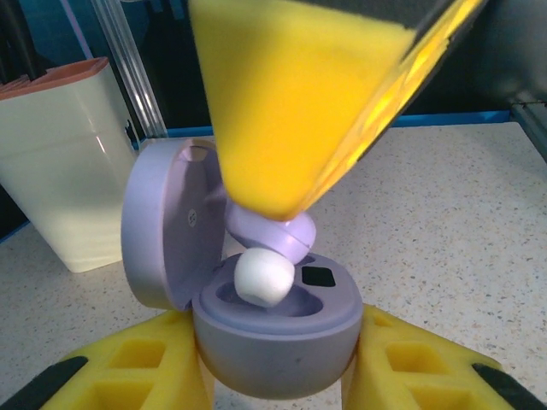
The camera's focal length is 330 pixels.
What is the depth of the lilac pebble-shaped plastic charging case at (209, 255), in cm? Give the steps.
Real size ~ 5.6 cm
Edges: (129, 180), (338, 377)
Size in the image = sqrt((338 - 129)**2 + (377 - 180)**2) = 287 px
Depth = focal length * real size / size in the image = 330 * 5.6 / 287 = 6.4 cm
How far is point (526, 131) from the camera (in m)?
0.48
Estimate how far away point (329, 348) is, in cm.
6.2
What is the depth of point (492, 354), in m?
0.23
